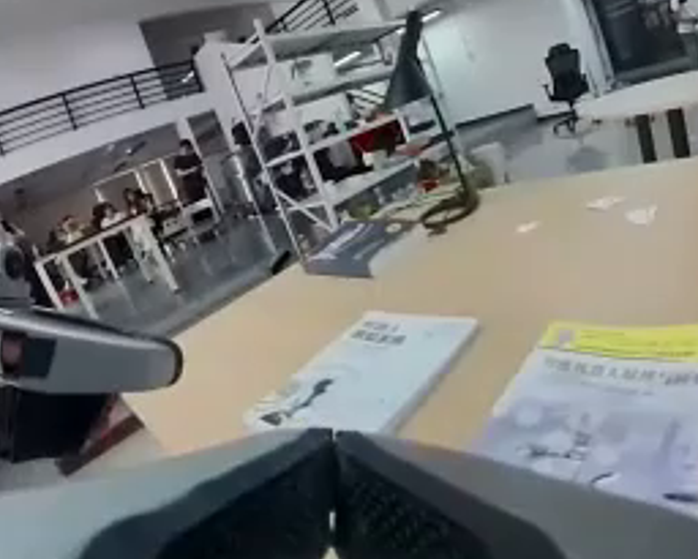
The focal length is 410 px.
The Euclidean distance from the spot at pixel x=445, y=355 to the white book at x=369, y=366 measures 9.4 centimetres.
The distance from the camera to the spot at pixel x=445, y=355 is 46.5 centimetres.
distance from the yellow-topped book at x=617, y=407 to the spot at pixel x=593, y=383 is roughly 3.9 centimetres
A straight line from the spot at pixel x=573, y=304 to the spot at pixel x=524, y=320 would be 6.4 centimetres long.
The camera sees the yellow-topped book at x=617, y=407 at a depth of 30.2 centimetres.
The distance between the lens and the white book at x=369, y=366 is 50.0 centimetres.
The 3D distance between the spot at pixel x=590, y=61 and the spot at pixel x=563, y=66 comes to 75.8 centimetres.
